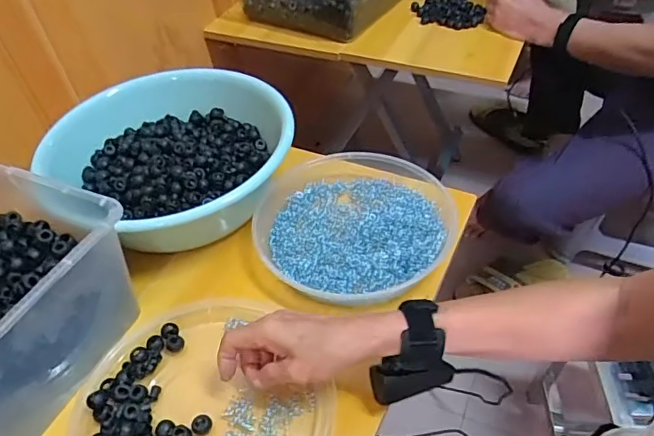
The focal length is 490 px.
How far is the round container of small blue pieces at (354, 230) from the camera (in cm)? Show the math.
Opposite edges: (251, 230), (458, 230)
Physical size ≈ 25.0 cm
Size in the image = 458 − 251 = 207 px
Depth = focal length × physical size / size in the image = 490 × 25.0 / 207 = 59.2 cm
